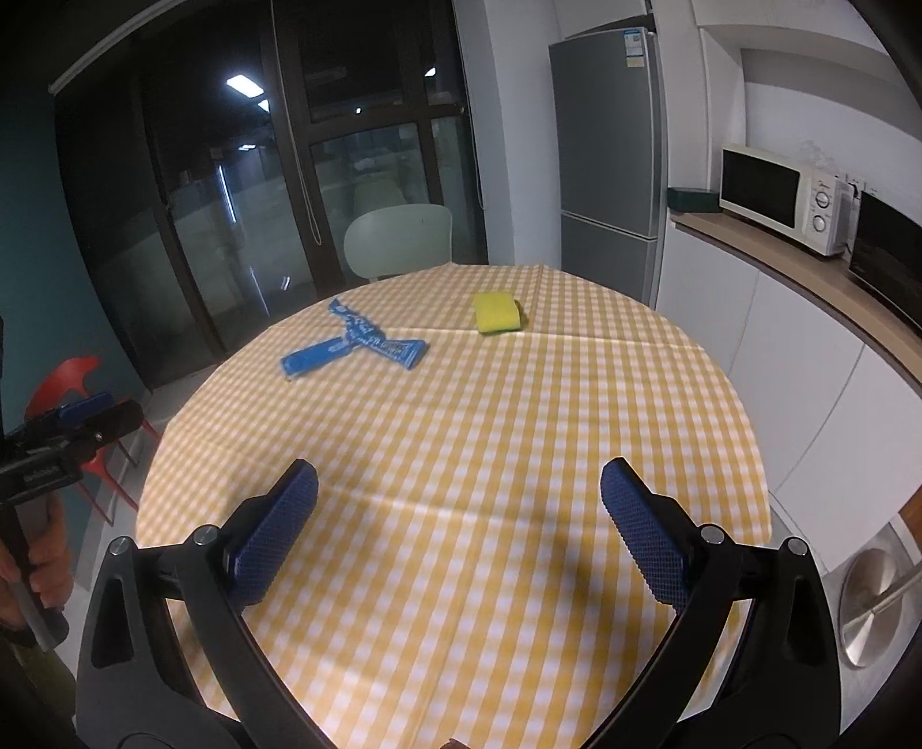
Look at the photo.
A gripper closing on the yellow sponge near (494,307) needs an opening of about 5.8 cm.
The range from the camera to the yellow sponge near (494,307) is 48.2 cm.
